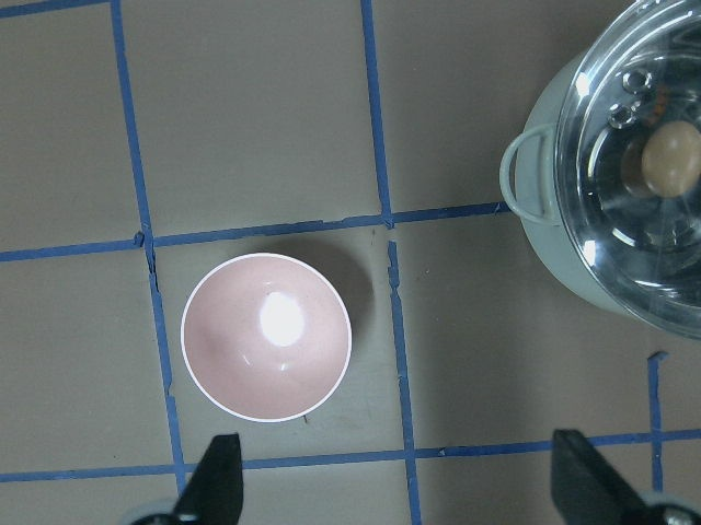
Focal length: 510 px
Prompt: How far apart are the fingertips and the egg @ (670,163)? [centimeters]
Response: Around 35.3 centimeters

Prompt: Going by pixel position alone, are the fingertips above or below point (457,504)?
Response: Above

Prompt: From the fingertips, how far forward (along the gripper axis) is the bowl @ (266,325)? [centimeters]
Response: Around 33.9 centimeters

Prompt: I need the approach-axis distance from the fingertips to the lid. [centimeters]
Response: Around 26.7 centimeters

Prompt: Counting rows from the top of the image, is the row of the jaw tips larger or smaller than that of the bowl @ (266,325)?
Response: Larger

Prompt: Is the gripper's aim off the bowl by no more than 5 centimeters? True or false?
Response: False

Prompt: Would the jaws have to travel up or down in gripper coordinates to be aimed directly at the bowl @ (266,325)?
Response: Down

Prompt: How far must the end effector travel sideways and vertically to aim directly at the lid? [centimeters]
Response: Right: 21.3 centimeters, then up: 13.4 centimeters

